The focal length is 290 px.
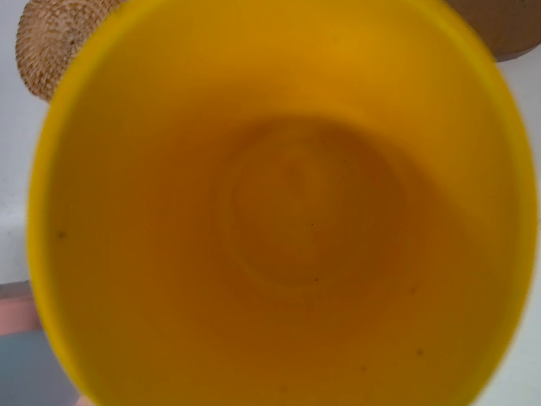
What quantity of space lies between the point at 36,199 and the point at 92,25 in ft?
0.90

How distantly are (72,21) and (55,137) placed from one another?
28.1 centimetres

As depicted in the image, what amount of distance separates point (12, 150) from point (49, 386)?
0.19 m

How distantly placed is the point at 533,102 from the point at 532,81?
14mm

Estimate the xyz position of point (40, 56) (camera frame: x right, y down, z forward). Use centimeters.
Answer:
(-19.2, -11.4, 26.7)

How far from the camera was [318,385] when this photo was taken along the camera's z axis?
0.06 metres

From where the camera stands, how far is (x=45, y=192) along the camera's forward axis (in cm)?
5.0

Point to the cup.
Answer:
(282,223)

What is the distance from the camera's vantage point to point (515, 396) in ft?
0.61

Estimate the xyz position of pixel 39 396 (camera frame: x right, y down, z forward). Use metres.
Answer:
(-0.143, 0.113, 0.194)

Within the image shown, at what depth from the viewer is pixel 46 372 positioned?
205mm

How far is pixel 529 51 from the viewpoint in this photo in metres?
0.19

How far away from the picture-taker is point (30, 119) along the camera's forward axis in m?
0.27

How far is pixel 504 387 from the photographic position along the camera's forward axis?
188 millimetres

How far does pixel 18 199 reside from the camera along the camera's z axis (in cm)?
27.1
